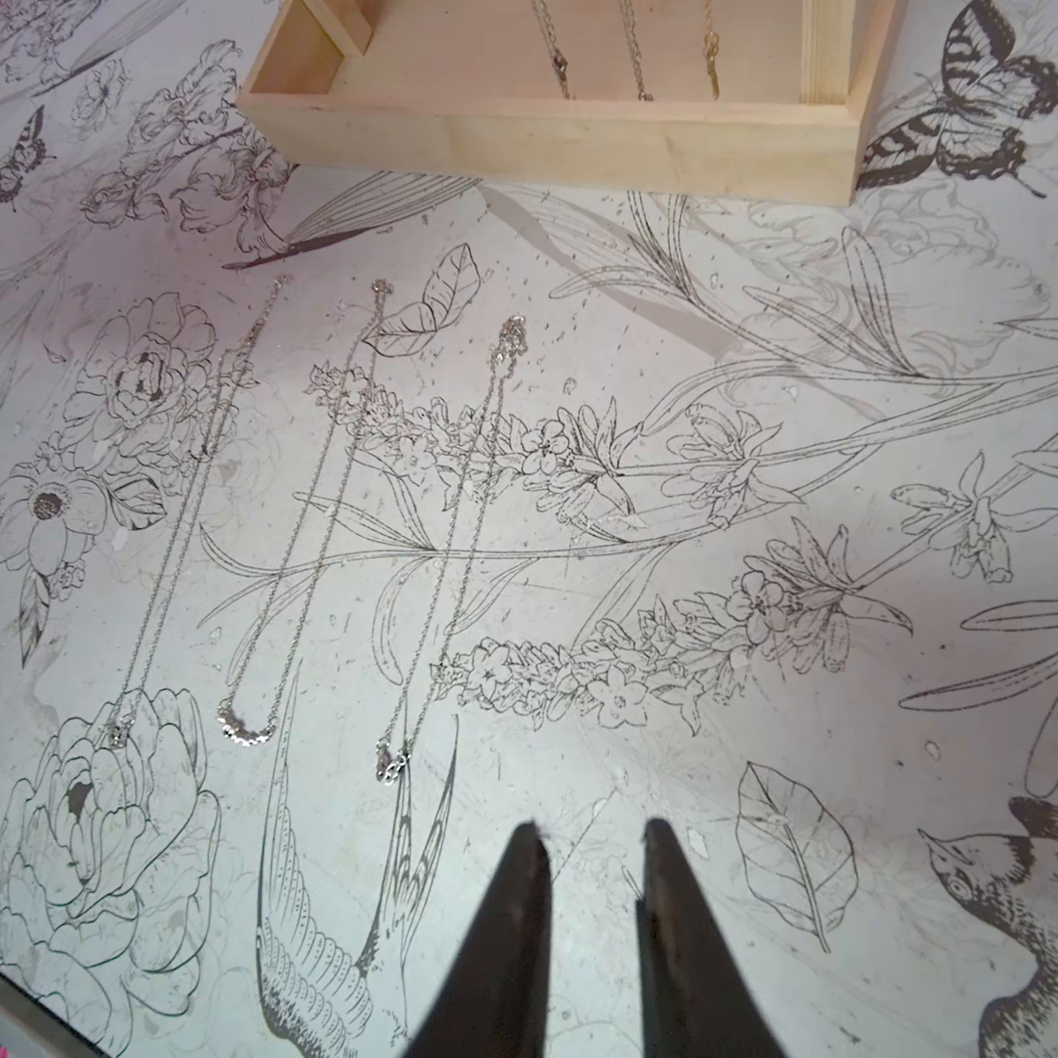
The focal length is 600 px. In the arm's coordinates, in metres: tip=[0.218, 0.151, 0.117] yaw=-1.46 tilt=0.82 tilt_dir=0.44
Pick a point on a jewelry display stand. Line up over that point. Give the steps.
Jewelry display stand: at (428, 56)
Where the gripper would land: (698, 790)
Offset right in the image ≈ -0.127 m
Offset up in the image ≈ 0.336 m
Image right, in the arm's axes = (cos(yaw), sin(yaw)) = (cos(-1.46), sin(-1.46)) = (0.111, -0.994)
Image up, in the arm's axes = (-sin(yaw), cos(yaw)) = (0.994, 0.111)
Move = offset right × image right + offset up × image up = -0.127 × (0.111, -0.994) + 0.336 × (0.994, 0.111) = (0.320, 0.164) m
New position = tip + move = (0.218, 0.151) + (0.320, 0.164) = (0.538, 0.315) m
Distance to move = √(0.320² + 0.164²) = 0.360 m
Lined up before moving (within 0.02 m)? 0.360 ≥ 0.02, so no
